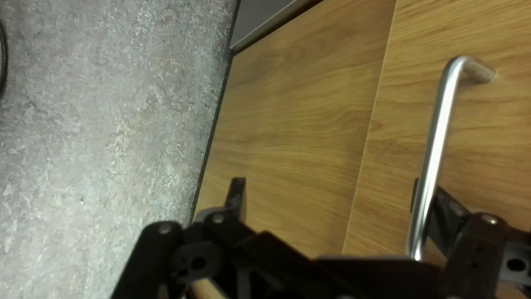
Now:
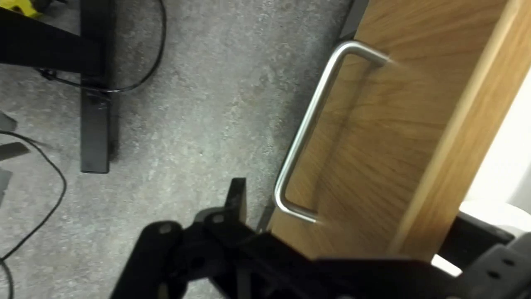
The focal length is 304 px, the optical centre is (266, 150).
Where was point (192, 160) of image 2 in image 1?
[70, 212]
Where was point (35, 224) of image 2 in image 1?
out of view
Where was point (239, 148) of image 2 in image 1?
[133, 185]
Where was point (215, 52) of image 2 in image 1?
[83, 73]
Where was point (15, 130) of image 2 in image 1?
out of view
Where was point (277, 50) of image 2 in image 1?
[163, 67]
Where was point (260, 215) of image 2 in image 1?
hidden
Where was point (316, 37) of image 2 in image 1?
[205, 50]
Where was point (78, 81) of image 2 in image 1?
out of view
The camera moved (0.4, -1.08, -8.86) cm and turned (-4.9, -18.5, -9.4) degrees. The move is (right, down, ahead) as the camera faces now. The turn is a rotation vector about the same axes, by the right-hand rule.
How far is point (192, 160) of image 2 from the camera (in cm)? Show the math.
Same point in image 1: (70, 212)
Lens distortion: small
Corrected for the turn = (70, 212) rotated by (4.9, 18.5, 9.4) degrees = (185, 158)
Parallax in x = 185 - 192 = -7 px, too small to triangulate
Depth by eye ≈ 95.0 cm
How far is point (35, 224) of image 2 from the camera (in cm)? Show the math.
Same point in image 1: out of view, so can't triangulate
Depth by eye ≈ 90.2 cm
